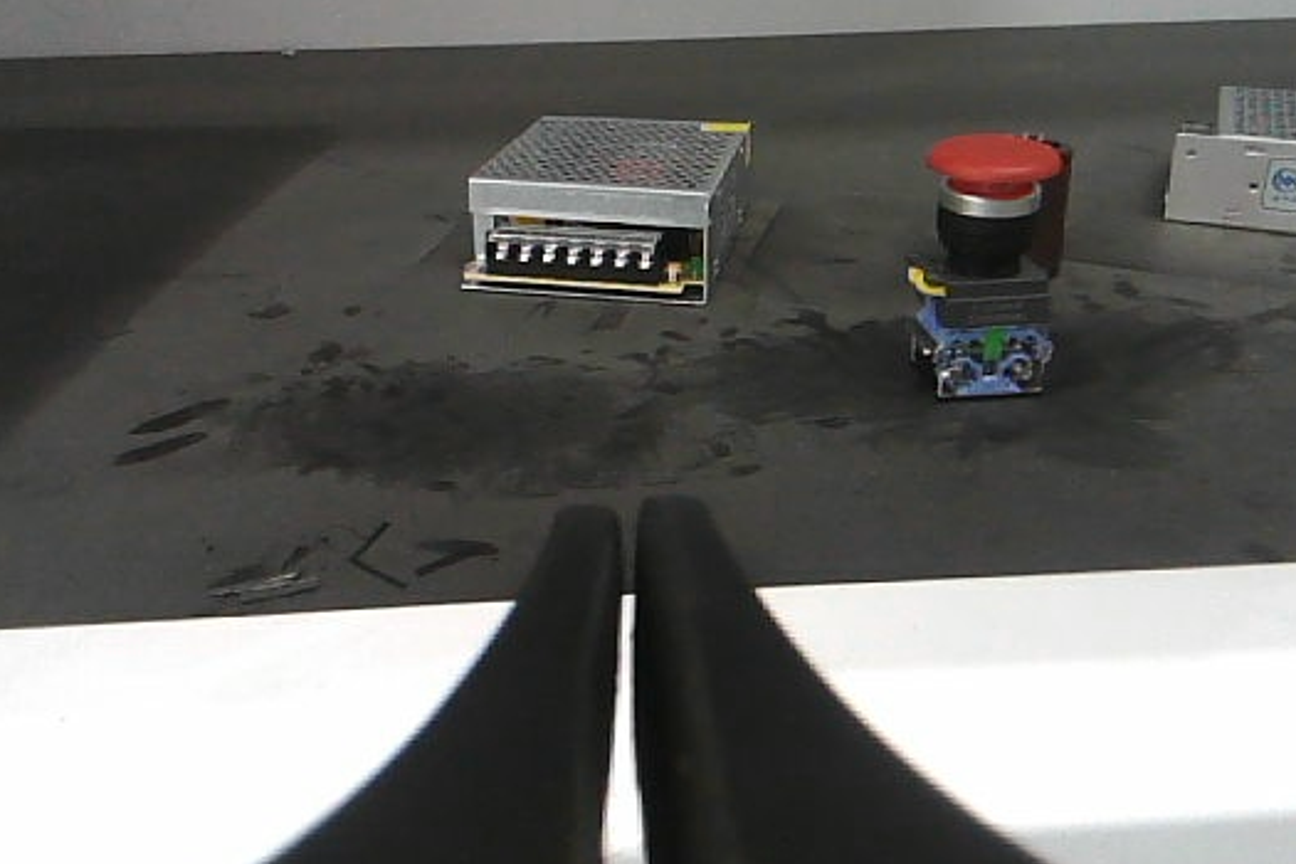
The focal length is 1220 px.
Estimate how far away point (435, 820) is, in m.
0.068
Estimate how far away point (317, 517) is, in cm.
32.6
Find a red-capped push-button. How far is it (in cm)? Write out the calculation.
Position in the image: (983, 161)
Edge pixels: (929, 166), (1060, 166)
Size in the image = 1060 - 929 = 131 px
True size: about 3.7 cm
Distance = focal length * true size / size in the image = 1220 * 3.7 / 131 = 34.5 cm
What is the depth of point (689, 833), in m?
0.072
